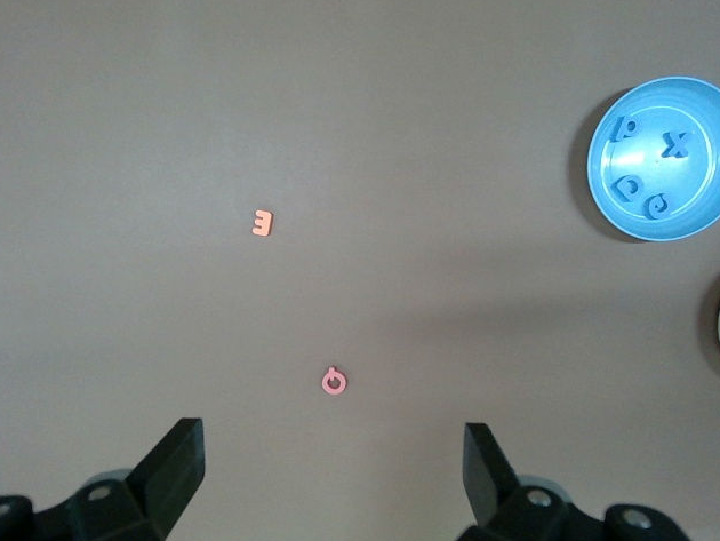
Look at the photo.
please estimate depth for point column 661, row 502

24.7 in

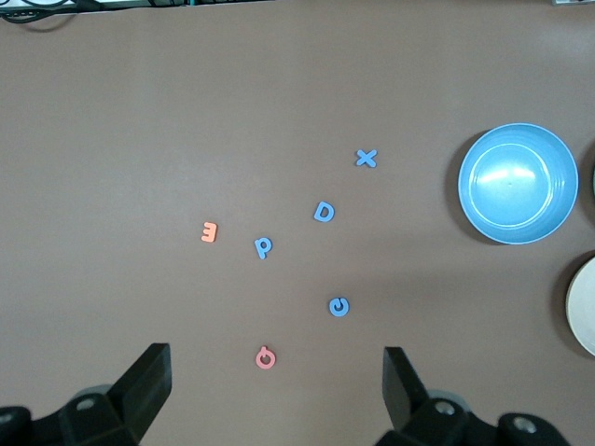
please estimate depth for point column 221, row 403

24.6 in

